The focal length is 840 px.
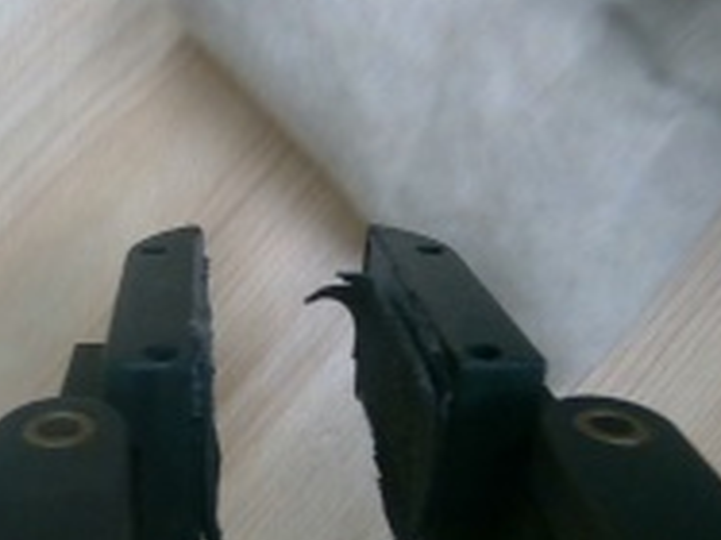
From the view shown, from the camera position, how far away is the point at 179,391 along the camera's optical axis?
0.253ft

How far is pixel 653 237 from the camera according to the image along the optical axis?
146 millimetres

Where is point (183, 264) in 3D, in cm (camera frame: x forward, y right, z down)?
(9.4, -2.0, -0.1)

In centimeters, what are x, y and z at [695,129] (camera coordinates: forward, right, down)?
(15.3, 5.6, -2.4)

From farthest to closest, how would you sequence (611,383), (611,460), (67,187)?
(611,383)
(67,187)
(611,460)

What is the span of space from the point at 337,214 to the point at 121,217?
0.119ft

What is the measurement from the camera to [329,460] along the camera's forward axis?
14.3 centimetres

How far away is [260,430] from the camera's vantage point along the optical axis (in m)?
0.139

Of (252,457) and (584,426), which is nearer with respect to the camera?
(584,426)

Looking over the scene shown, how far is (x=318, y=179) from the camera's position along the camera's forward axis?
0.469 ft

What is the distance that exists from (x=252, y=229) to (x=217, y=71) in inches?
1.05

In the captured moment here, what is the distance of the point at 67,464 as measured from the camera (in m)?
0.068

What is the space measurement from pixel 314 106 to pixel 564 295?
48 millimetres

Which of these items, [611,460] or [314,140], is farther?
[314,140]

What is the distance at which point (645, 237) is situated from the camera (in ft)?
0.476

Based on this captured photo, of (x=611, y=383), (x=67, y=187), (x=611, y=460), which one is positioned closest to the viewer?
(x=611, y=460)

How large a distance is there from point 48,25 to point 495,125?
7.3cm

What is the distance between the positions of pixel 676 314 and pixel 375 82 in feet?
0.235

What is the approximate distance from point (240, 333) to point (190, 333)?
0.057 m

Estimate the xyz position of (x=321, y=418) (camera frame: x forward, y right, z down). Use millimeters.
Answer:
(142, -7, 25)

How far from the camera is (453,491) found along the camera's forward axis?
77mm

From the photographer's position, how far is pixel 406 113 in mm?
135

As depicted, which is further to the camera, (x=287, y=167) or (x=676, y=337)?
(x=676, y=337)
